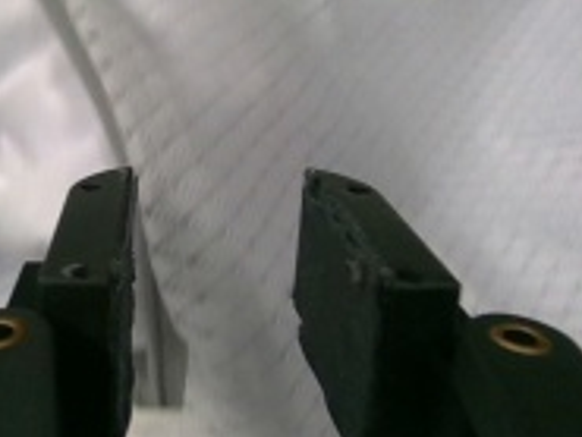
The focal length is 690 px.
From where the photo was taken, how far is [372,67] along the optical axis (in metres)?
0.236

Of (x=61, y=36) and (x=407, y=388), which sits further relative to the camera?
(x=61, y=36)

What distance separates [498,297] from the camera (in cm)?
18.5

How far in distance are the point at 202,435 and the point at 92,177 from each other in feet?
0.190

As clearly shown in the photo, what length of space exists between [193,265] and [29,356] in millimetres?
62

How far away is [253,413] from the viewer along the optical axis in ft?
0.421

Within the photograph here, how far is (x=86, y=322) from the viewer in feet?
0.230

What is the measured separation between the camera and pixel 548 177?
20.8cm

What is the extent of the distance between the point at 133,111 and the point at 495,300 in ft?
0.350

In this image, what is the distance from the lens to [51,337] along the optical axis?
6.6 cm

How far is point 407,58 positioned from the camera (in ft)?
0.790

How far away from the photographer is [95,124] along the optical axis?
0.129 meters

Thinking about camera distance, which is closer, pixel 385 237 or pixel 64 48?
pixel 385 237

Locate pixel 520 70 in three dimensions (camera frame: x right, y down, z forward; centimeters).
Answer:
(7.2, -4.8, 23.5)

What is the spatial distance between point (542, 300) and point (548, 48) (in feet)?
0.315

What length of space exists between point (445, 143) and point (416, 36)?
0.050m

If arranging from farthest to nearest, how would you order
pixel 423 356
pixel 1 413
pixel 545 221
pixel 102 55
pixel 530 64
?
pixel 530 64 → pixel 545 221 → pixel 102 55 → pixel 423 356 → pixel 1 413

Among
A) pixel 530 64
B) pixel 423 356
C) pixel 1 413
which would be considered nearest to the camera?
pixel 1 413

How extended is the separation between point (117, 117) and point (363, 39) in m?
0.141

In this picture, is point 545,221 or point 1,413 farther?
point 545,221

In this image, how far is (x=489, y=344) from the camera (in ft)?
0.237

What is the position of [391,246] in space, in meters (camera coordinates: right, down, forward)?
(0.011, 0.003, 0.082)

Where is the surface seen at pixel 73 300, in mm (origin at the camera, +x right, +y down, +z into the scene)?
(-23, 9, 69)
